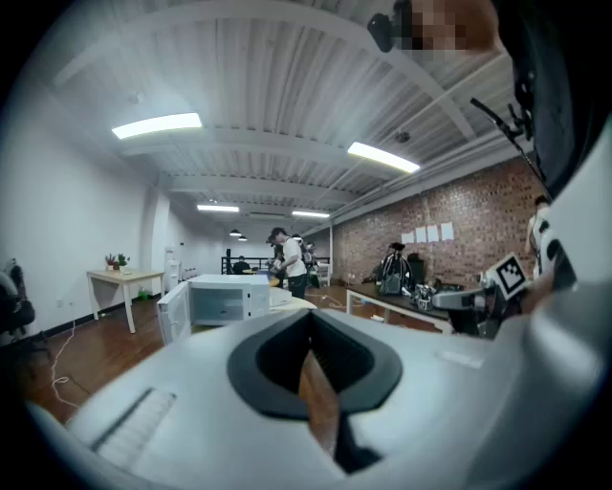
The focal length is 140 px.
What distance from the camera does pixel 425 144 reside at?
5.747 ft

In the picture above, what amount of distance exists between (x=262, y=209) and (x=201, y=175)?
2352 mm

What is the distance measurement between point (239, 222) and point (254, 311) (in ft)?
16.347

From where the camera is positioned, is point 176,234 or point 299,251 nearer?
point 299,251

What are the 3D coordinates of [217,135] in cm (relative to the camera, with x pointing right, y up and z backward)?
(-122.1, 146.5, -155.9)

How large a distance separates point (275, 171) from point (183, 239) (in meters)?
3.550

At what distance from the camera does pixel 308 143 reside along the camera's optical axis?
195.4 centimetres

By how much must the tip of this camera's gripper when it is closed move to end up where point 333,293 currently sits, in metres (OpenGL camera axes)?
(0.731, -1.347, -3.525)

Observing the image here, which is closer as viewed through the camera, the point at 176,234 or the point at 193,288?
the point at 193,288

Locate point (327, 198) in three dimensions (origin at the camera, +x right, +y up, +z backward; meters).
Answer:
(0.586, 1.105, -3.687)

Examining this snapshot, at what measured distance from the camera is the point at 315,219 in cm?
523.0

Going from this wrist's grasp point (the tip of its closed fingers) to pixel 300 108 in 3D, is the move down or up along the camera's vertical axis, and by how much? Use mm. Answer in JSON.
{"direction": "up", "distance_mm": 1713}

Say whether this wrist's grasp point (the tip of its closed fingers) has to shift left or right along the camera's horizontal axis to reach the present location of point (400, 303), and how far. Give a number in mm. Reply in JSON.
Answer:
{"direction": "right", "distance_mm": 680}

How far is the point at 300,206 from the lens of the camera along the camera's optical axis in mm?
5203

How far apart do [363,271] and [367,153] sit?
320.5 centimetres

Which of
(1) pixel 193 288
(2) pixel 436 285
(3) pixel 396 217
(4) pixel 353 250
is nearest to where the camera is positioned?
(1) pixel 193 288

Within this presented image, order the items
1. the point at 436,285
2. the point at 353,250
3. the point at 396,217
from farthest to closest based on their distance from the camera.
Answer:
1. the point at 353,250
2. the point at 396,217
3. the point at 436,285

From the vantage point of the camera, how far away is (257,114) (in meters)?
1.478

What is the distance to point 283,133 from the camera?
186.3 cm

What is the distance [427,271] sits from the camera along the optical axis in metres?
2.149

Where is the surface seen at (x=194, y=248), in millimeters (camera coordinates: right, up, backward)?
(-3946, -285, -4402)

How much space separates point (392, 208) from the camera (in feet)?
9.951

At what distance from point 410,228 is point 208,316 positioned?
3376 mm

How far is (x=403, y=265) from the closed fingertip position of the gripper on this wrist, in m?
1.382

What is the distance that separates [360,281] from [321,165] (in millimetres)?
3287

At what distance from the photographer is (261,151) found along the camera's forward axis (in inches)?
72.98

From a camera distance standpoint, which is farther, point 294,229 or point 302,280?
point 294,229
